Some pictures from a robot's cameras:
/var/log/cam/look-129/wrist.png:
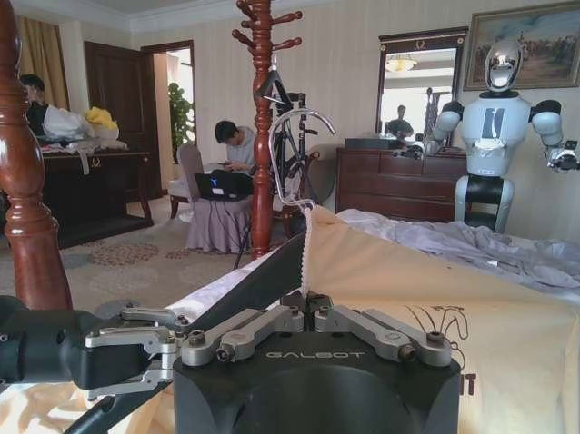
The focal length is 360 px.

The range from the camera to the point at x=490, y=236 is 1.26 meters.
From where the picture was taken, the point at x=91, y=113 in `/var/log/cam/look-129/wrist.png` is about 3.24 meters away.
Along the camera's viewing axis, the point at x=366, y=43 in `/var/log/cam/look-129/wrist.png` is 3.43 meters out.
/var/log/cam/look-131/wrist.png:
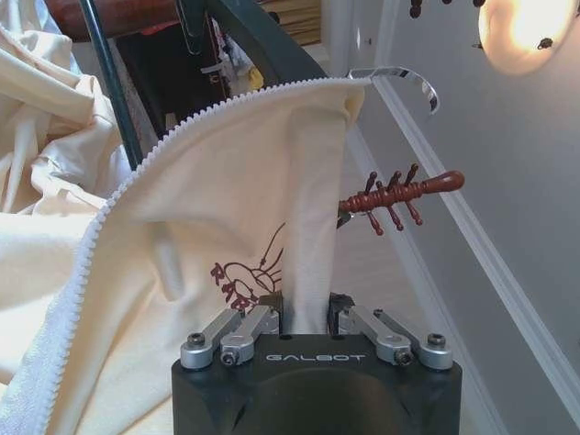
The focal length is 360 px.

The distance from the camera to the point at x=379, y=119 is 4.28 meters.
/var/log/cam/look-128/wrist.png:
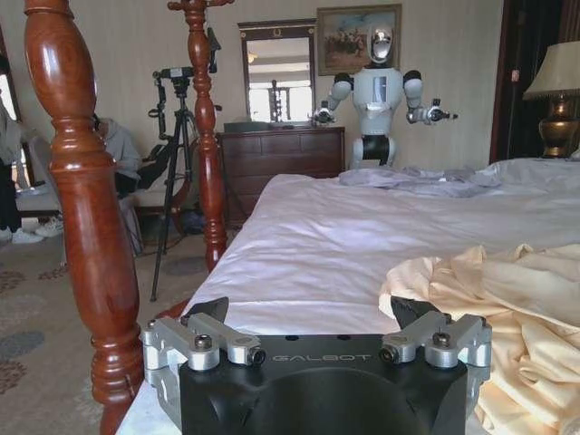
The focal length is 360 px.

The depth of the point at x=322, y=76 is 3.54 meters.
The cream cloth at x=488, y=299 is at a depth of 0.38 meters.
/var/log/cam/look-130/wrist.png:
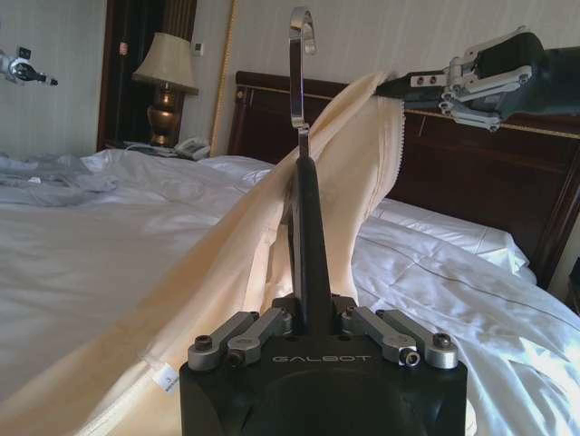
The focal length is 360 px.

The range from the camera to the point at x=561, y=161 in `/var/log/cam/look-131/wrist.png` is 2.07 meters.
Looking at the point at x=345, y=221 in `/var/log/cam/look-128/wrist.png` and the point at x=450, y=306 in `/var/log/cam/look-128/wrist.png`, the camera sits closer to the point at x=450, y=306 in `/var/log/cam/look-128/wrist.png`.
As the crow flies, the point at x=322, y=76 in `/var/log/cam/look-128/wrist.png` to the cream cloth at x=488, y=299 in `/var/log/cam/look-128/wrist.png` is 3.51 meters.
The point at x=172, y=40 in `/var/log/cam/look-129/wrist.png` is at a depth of 4.53 meters.
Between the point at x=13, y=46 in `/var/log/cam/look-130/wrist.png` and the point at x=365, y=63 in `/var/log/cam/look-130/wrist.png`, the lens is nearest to the point at x=365, y=63 in `/var/log/cam/look-130/wrist.png`.
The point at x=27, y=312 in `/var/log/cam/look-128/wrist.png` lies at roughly 1.85 meters from the camera.
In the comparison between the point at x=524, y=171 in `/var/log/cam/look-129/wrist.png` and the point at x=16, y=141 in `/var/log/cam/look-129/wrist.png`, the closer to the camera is the point at x=16, y=141 in `/var/log/cam/look-129/wrist.png`.
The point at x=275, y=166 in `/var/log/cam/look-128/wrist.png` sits 3.31 meters from the camera.
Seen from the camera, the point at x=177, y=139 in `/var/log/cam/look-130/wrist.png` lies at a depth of 2.67 meters.
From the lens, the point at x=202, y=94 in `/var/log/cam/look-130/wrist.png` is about 2.57 meters away.
